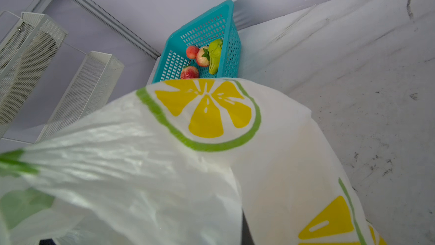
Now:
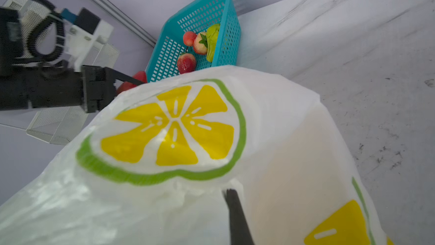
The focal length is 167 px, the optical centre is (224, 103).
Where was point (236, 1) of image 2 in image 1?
[235, 17]
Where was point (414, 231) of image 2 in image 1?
[405, 232]
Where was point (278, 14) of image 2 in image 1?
[276, 30]
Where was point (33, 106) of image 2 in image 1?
moved
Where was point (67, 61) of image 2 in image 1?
moved
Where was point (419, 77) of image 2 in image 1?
[405, 91]
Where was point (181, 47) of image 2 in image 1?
[184, 60]
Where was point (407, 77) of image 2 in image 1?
[394, 91]
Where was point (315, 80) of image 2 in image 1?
[312, 93]
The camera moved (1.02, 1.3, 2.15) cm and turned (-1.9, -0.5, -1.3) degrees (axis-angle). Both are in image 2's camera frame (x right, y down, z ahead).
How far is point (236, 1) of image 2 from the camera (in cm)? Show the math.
In image 1: (235, 17)
Lens distortion: small, but non-square pixels can throw off triangulation
Estimated depth ≈ 47.5 cm
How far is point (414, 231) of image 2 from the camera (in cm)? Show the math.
In image 1: (405, 232)
Lens distortion: small, but non-square pixels can throw off triangulation
Estimated depth ≈ 17.0 cm
